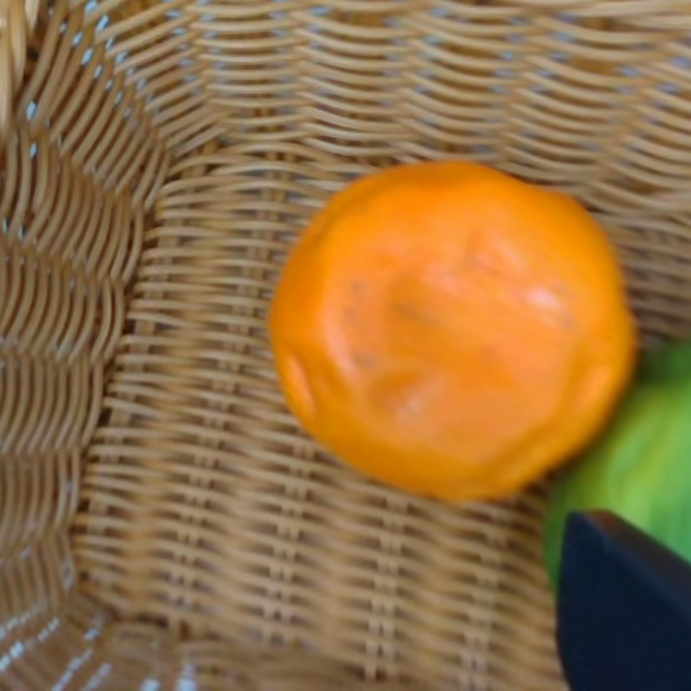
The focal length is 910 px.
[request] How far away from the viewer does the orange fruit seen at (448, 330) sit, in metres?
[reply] 0.175
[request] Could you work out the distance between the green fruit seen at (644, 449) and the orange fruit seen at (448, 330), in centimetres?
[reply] 4.5
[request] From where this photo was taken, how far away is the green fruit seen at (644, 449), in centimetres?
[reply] 17.8
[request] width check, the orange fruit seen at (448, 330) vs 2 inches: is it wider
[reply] yes
